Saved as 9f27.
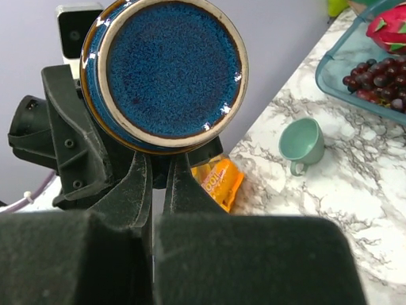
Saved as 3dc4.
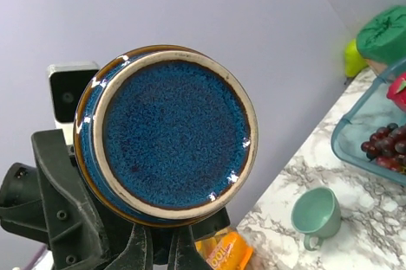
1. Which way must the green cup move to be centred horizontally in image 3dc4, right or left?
Left.
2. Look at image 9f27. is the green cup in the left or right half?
Right.
